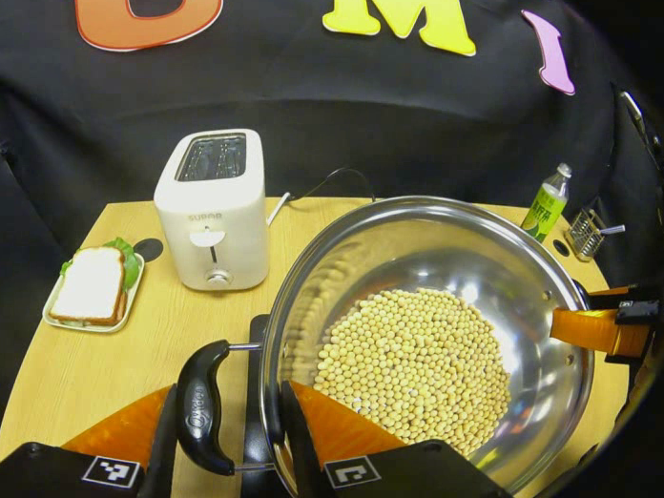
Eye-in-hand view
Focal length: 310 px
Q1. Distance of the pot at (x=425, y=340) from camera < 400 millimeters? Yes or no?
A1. yes

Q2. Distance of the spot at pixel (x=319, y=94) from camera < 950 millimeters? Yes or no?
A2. yes

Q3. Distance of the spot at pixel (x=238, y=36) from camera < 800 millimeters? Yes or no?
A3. yes

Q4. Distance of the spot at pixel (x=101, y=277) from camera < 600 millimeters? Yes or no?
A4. yes

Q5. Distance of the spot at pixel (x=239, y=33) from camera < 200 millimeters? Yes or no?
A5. no

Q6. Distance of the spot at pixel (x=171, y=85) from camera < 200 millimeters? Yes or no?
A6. no

